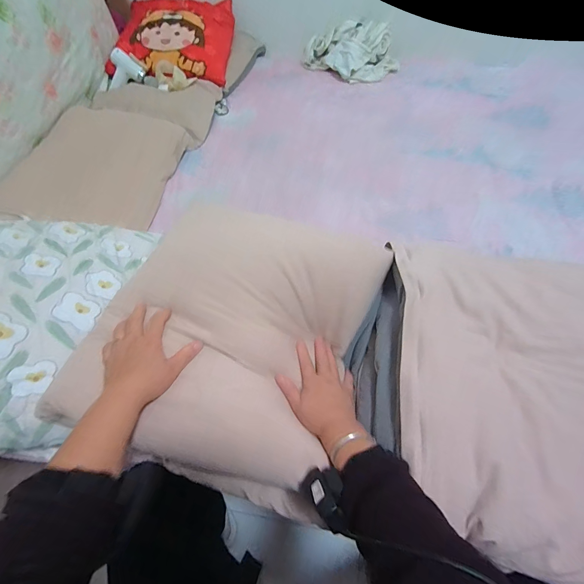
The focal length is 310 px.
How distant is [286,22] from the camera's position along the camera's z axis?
1267 mm

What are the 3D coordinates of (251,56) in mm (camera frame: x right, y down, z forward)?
(-158, -919, 1217)

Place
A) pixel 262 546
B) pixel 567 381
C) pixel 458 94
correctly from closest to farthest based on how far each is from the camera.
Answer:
1. pixel 567 381
2. pixel 262 546
3. pixel 458 94

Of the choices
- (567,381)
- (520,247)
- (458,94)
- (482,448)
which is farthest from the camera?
(458,94)

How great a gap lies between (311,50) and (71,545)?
1.479 meters

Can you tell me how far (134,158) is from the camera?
32.60 inches

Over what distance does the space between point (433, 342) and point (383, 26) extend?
1191 mm

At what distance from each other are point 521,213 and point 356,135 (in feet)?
1.681

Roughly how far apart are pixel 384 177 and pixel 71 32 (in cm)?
100.4

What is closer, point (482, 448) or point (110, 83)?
point (482, 448)

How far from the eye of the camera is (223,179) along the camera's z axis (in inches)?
35.35

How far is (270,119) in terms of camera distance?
105.6 cm

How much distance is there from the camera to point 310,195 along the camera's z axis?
0.856 meters

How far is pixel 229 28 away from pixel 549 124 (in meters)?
1.123

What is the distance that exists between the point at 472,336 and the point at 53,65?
4.051 ft

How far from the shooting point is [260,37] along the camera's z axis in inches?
50.90

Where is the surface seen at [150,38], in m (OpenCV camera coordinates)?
(-0.490, -0.877, 1.076)

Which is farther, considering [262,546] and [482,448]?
[262,546]

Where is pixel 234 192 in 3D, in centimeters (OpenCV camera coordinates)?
(-16.1, -27.7, 86.7)

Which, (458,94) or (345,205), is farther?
(458,94)

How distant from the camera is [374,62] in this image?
1128 millimetres

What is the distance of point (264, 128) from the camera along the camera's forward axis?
1.030 metres

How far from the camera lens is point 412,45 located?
121.5 cm
